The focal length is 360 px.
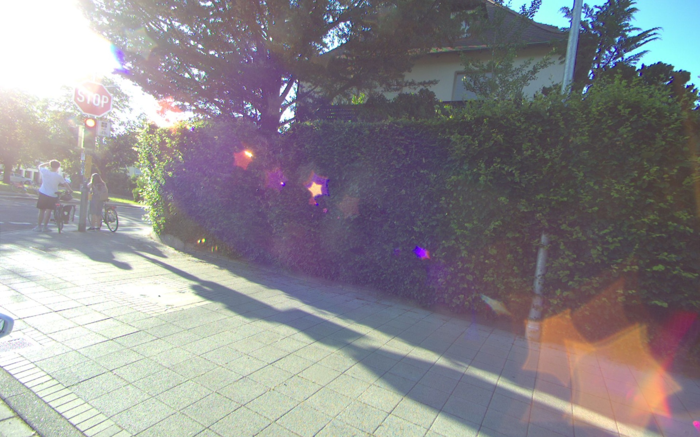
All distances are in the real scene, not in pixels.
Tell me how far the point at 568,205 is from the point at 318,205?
3.78m

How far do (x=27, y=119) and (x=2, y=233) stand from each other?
23706 mm

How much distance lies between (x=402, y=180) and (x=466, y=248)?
1406 mm

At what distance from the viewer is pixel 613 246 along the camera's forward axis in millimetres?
4304

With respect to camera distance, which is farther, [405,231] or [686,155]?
[405,231]

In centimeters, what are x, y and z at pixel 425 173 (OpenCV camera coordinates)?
(111, -79, 537)

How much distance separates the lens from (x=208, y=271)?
22.1 feet

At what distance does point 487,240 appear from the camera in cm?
502

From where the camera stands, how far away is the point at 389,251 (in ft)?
19.0

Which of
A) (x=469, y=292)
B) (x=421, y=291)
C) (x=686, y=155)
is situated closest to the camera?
(x=686, y=155)

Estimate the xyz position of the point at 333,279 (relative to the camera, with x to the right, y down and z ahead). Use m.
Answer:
(-0.34, 0.90, 6.53)

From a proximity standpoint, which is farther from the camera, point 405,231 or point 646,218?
point 405,231

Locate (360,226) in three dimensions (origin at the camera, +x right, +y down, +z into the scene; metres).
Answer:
(0.15, -0.03, 6.10)

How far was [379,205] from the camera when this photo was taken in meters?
5.84

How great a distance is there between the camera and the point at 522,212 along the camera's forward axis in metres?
4.78

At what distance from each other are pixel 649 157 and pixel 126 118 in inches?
1448

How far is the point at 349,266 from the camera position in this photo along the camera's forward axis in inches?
250

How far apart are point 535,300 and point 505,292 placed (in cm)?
38

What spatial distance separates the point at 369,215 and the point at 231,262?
11.7ft

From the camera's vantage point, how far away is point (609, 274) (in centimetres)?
434

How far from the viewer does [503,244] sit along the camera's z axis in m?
5.01

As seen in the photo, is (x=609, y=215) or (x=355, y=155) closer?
(x=609, y=215)

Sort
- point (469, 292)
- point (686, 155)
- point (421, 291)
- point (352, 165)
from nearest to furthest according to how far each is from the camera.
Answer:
point (686, 155) < point (469, 292) < point (421, 291) < point (352, 165)
